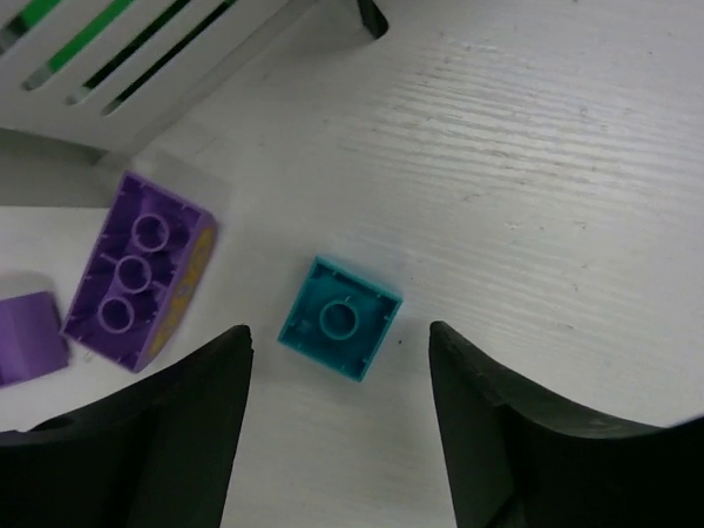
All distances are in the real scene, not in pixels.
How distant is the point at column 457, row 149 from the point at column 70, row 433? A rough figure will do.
Approx. 14 centimetres.
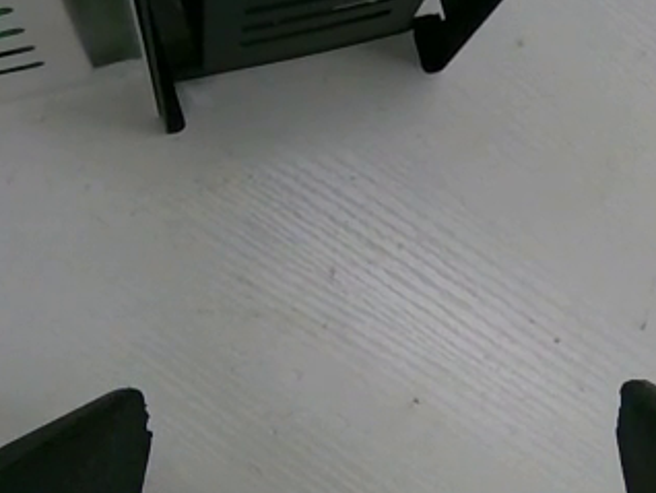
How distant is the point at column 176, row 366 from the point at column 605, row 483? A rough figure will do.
Approx. 17 centimetres.
